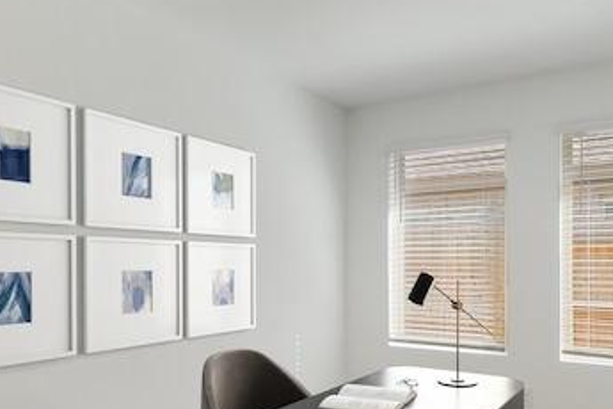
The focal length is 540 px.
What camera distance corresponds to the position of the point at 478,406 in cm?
187

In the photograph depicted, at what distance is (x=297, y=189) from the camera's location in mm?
3870

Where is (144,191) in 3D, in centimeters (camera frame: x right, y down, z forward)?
(-78, -5, 279)

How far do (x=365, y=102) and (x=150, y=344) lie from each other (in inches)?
97.4

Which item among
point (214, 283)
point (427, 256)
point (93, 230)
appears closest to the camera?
point (93, 230)

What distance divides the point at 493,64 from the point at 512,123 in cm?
44

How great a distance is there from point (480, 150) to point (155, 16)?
224 cm

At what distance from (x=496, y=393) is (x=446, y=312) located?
74.4 inches

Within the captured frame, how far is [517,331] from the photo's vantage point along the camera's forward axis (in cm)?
345

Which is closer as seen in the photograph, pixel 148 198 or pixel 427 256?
pixel 148 198

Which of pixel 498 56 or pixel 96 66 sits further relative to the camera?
pixel 498 56

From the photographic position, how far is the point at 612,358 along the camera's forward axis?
3168mm

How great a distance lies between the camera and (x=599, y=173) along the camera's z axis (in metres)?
3.29

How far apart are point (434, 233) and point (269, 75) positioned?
5.29 feet

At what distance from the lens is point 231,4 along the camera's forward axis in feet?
9.24

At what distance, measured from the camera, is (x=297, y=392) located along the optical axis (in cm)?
247

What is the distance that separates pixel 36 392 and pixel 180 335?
2.50ft

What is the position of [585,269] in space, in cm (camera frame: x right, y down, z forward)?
(181, 42, 330)

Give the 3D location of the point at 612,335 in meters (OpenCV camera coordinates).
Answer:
(1.94, 0.82, 3.17)

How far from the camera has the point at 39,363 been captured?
7.62 feet

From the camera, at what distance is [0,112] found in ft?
7.47

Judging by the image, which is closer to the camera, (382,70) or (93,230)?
(93,230)

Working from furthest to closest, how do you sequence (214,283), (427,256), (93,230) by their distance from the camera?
(427,256) > (214,283) > (93,230)
